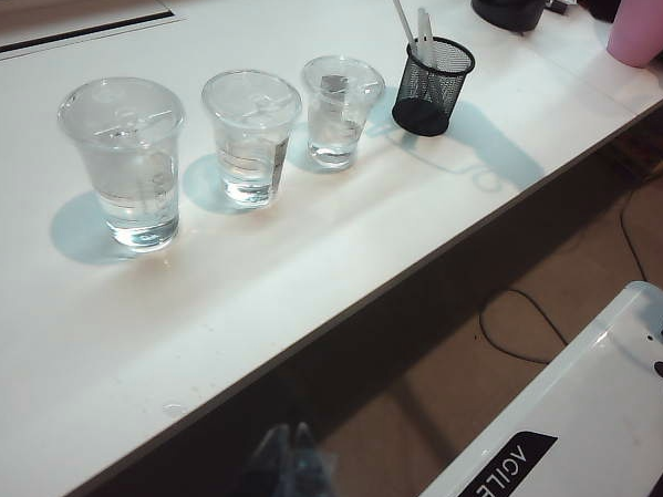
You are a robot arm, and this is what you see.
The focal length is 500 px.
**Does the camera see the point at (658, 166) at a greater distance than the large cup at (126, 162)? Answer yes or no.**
yes

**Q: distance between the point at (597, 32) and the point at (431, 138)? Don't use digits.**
five hundred eighty-five millimetres

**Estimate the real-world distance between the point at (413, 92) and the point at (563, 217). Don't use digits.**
one thousand two hundred thirty-one millimetres

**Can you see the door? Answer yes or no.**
no

